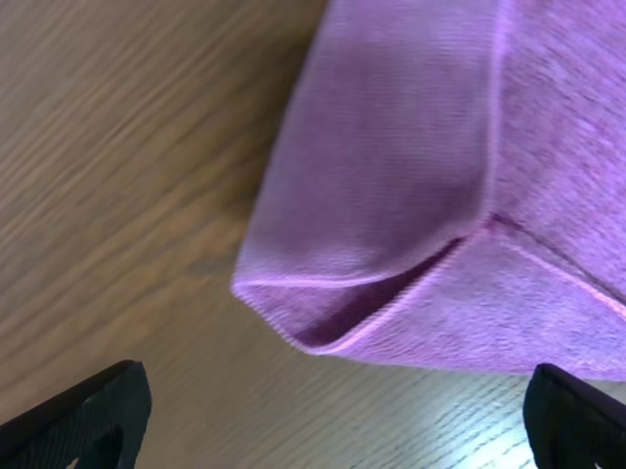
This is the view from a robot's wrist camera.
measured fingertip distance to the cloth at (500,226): 0.113 m.
